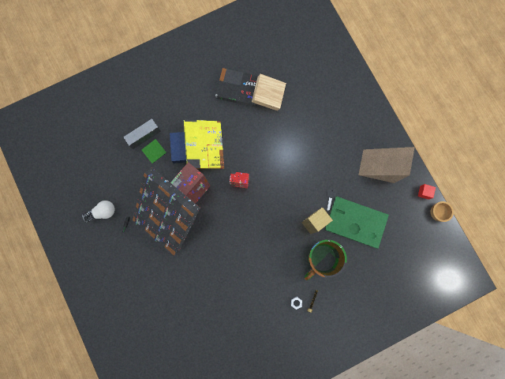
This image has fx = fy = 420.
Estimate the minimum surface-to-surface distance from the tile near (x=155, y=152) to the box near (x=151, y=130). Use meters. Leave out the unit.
0.010
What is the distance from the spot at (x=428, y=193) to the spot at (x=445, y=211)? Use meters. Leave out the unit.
0.070
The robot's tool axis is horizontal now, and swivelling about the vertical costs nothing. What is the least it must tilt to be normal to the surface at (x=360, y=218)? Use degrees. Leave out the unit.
90
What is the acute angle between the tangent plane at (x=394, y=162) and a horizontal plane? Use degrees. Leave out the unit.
49
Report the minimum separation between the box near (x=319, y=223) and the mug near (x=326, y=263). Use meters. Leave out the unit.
0.023
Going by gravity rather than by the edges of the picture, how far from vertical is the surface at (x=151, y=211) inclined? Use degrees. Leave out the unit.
32
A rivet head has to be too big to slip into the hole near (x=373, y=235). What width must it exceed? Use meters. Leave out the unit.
0.015
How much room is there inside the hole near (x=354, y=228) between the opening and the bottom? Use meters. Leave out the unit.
0.005
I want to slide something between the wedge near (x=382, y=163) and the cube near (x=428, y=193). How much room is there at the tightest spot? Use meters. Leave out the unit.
0.067
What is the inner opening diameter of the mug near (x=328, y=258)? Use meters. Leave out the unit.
0.079
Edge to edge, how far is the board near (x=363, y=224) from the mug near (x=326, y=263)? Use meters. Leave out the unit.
0.032
